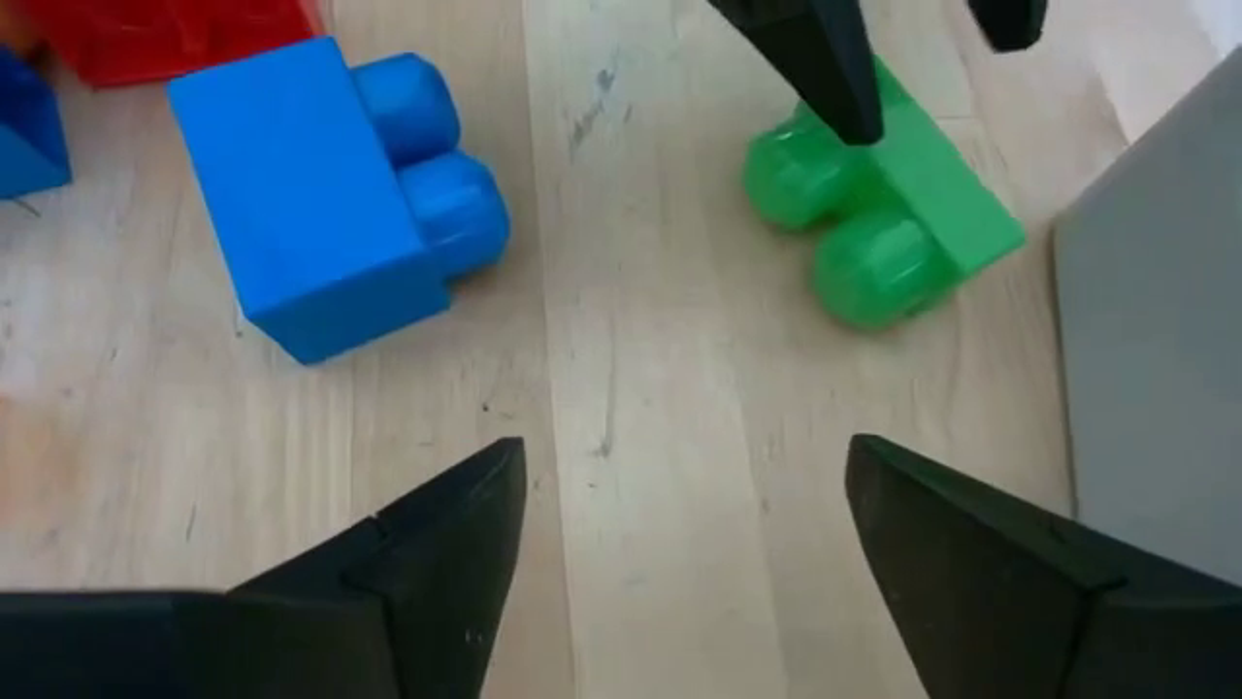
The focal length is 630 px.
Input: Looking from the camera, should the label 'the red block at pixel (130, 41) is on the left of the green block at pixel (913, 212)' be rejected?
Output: no
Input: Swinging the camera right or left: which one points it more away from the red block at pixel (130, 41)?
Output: right
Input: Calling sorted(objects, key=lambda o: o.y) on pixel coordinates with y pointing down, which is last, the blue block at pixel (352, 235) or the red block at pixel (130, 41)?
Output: the blue block
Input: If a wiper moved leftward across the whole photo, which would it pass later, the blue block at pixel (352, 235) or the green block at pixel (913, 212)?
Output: the blue block
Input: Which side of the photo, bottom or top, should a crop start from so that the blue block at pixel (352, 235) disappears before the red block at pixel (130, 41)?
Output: bottom
